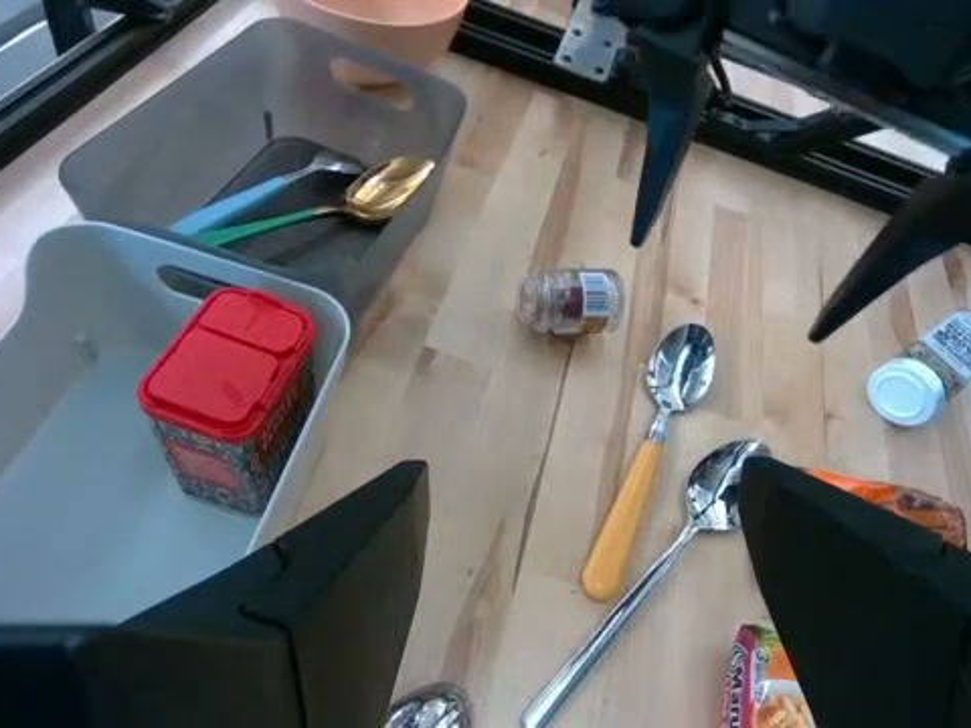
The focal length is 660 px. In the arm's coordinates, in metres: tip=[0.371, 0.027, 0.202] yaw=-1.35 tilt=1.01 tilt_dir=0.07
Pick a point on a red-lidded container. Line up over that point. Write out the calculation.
Red-lidded container: at (227, 385)
Going straight down, the gripper lands at: (431, 709)
Offset right in the image ≈ -0.097 m
Offset up in the image ≈ 0.093 m
Image right, in the arm's axes = (cos(yaw), sin(yaw)) = (cos(-1.35), sin(-1.35)) = (0.219, -0.976)
Image up, in the arm's axes = (-sin(yaw), cos(yaw)) = (0.976, 0.219)
Move = offset right × image right + offset up × image up = -0.097 × (0.219, -0.976) + 0.093 × (0.976, 0.219) = (0.070, 0.115) m
Goal = tip + move = (0.371, 0.027) + (0.070, 0.115) = (0.441, 0.142) m
Distance to move = √(0.070² + 0.115²) = 0.135 m
Lined up before moving (within 0.02 m)? 0.135 ≥ 0.02, so no
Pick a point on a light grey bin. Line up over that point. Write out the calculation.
Light grey bin: at (43, 526)
Going straight down, the gripper lands at: (431, 709)
Offset right in the image ≈ -0.174 m
Offset up in the image ≈ 0.063 m
Image right, in the arm's axes = (cos(yaw), sin(yaw)) = (cos(-1.35), sin(-1.35)) = (0.219, -0.976)
Image up, in the arm's axes = (-sin(yaw), cos(yaw)) = (0.976, 0.219)
Move = offset right × image right + offset up × image up = -0.174 × (0.219, -0.976) + 0.063 × (0.976, 0.219) = (0.023, 0.184) m
Goal = tip + move = (0.371, 0.027) + (0.023, 0.184) = (0.394, 0.211) m
Distance to move = √(0.023² + 0.184²) = 0.185 m
Lined up before moving (within 0.02 m)? 0.185 ≥ 0.02, so no
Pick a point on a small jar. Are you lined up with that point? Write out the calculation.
Small jar: at (569, 296)
Going straight down, the gripper lands at: (431, 709)
Offset right in the image ≈ 0.059 m
Offset up in the image ≈ 0.221 m
Image right, in the arm's axes = (cos(yaw), sin(yaw)) = (cos(-1.35), sin(-1.35)) = (0.219, -0.976)
Image up, in the arm's axes = (-sin(yaw), cos(yaw)) = (0.976, 0.219)
Move = offset right × image right + offset up × image up = 0.059 × (0.219, -0.976) + 0.221 × (0.976, 0.219) = (0.229, -0.009) m
Goal = tip + move = (0.371, 0.027) + (0.229, -0.009) = (0.600, 0.018) m
Distance to move = √(0.229² + (-0.009)²) = 0.229 m
Lined up (within 0.02 m)? 0.229 ≥ 0.02, so no
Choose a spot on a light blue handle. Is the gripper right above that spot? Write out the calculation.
Light blue handle: at (231, 205)
Going straight down, the gripper lands at: (431, 709)
Offset right in the image ≈ -0.147 m
Offset up in the image ≈ 0.266 m
Image right, in the arm's axes = (cos(yaw), sin(yaw)) = (cos(-1.35), sin(-1.35)) = (0.219, -0.976)
Image up, in the arm's axes = (-sin(yaw), cos(yaw)) = (0.976, 0.219)
Move = offset right × image right + offset up × image up = -0.147 × (0.219, -0.976) + 0.266 × (0.976, 0.219) = (0.227, 0.202) m
Goal = tip + move = (0.371, 0.027) + (0.227, 0.202) = (0.598, 0.229) m
Distance to move = √(0.227² + 0.202²) = 0.304 m
Lined up (within 0.02 m)? 0.304 ≥ 0.02, so no
